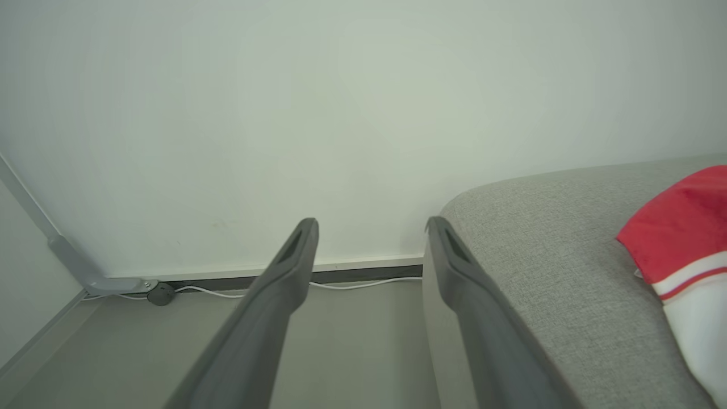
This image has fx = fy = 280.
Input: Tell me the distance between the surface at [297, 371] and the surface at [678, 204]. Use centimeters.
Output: 57.3 centimeters
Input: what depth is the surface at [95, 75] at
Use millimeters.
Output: 498 millimeters
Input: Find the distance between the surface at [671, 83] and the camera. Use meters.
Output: 0.456 meters
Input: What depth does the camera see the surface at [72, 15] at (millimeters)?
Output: 447 millimeters
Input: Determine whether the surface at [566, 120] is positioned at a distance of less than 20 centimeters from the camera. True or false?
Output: False
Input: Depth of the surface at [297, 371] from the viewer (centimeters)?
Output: 52.1 centimeters
